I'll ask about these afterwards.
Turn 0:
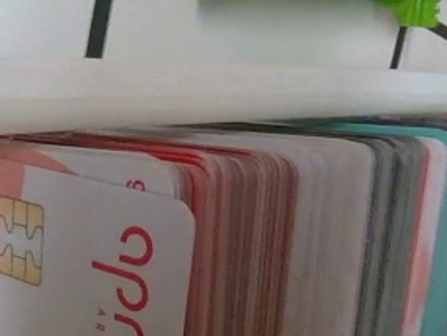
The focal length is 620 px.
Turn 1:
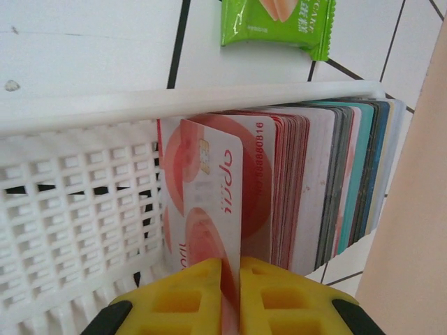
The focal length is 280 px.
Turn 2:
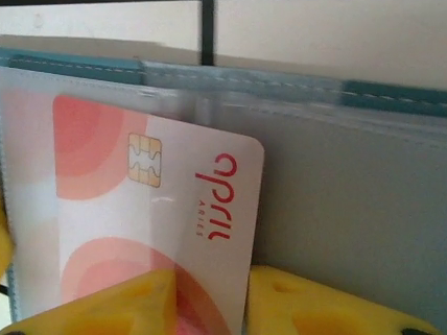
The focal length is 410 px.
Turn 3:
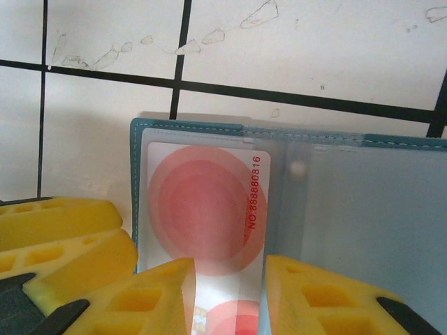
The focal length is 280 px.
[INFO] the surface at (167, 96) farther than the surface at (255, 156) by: 1.1 inches
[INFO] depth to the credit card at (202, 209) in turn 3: 4.3 inches
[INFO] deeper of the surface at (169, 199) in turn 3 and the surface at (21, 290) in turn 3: the surface at (169, 199) in turn 3
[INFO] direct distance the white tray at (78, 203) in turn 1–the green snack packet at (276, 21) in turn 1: 5.0 inches
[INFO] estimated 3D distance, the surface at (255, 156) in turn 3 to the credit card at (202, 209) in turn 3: 1.2 inches
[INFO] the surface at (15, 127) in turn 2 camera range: 4.1 inches
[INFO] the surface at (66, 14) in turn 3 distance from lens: 6.0 inches
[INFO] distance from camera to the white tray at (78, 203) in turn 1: 4.3 inches
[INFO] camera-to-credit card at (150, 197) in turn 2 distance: 3.6 inches
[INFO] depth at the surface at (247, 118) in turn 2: 3.3 inches
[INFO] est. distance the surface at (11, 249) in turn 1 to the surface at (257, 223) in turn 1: 3.6 inches
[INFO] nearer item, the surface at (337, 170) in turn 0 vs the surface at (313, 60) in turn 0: the surface at (337, 170) in turn 0
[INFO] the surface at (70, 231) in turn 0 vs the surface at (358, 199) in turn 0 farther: the surface at (358, 199) in turn 0
